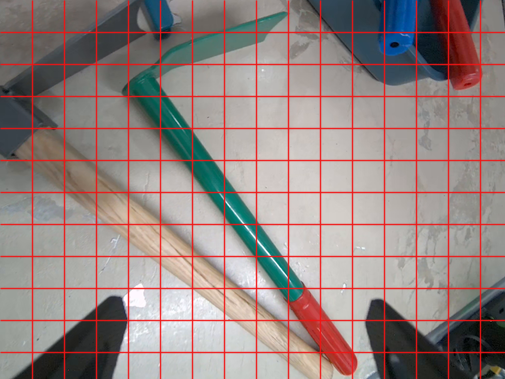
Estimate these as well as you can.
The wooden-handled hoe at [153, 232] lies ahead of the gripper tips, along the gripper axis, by 3.4 inches.
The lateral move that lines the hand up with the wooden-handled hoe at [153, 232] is 2.8 inches to the left.
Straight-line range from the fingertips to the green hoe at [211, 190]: 5.0 inches.
